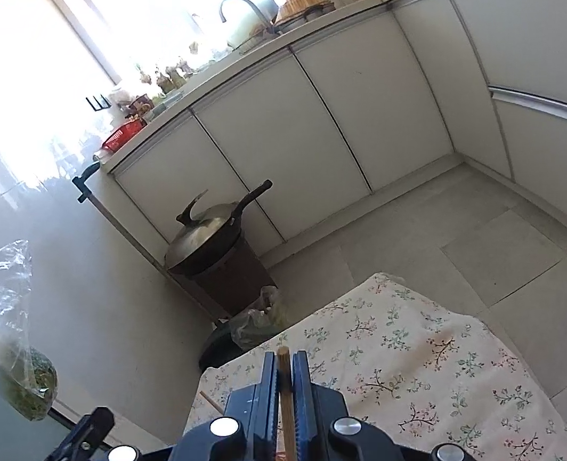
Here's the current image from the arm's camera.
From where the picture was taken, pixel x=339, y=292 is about 1.065 m away.
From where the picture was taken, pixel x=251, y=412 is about 0.083 m away.
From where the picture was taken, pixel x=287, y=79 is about 1.064 m away.
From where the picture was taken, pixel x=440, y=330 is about 0.436 m away.
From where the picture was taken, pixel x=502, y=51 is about 0.574 m away.
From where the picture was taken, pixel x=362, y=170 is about 1.240 m away.
